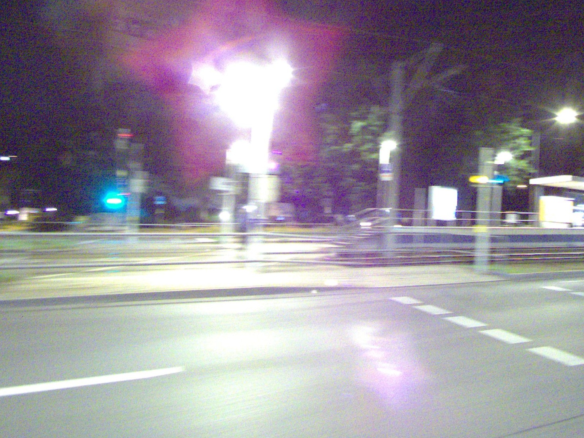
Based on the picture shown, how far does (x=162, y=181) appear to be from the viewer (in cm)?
3819

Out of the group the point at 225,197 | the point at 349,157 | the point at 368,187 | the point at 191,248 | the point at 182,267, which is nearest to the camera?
the point at 182,267

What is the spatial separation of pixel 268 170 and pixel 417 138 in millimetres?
51766

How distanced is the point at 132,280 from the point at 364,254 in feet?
28.0

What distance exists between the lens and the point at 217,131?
36.0m

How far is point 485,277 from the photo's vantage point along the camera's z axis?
29.1 feet

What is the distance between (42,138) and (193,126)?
578 inches

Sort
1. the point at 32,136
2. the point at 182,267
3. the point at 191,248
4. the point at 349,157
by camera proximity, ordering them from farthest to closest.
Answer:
1. the point at 32,136
2. the point at 349,157
3. the point at 191,248
4. the point at 182,267

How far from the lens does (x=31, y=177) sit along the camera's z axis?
35.9m

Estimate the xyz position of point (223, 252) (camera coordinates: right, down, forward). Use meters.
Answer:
(-2.41, 1.12, 13.85)

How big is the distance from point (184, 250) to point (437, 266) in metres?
8.56

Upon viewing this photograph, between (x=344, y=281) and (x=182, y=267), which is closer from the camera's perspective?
(x=344, y=281)

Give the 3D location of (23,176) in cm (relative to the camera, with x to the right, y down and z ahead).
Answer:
(-2408, -366, 3612)

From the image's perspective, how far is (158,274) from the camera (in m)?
8.24

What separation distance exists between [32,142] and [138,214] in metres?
11.8

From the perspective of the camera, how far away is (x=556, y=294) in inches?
287

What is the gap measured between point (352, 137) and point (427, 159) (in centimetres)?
1650

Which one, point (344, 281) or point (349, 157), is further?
point (349, 157)

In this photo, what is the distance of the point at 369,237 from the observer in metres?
18.9

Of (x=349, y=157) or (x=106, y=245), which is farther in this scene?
(x=349, y=157)

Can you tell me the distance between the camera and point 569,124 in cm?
6399

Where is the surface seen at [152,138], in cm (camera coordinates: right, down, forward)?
(-1300, -722, 3697)

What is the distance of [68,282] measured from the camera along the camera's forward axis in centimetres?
702
